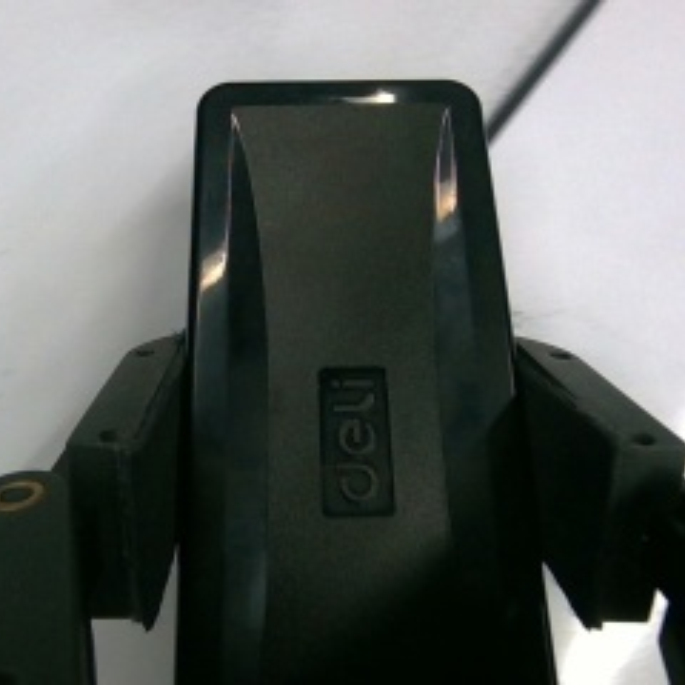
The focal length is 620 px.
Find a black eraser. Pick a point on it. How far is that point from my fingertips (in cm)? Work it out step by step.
Where the fingertips would meet: at (344, 383), depth ≈ 11.4 cm
Black eraser: at (349, 386), depth ≈ 7.9 cm
Ahead = object depth − fingertip depth = 7.9 − 11.4 = -3.5 cm
Right of the fingertips ≈ -0.2 cm
Down from the fingertips ≈ -0.2 cm
Distance = √(ahead² + right² + down²) = √((-3.5)² + (-0.2)² + (-0.2)²) = 3.5 cm
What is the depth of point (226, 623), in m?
0.07
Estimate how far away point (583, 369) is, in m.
0.08
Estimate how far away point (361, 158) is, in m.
0.09
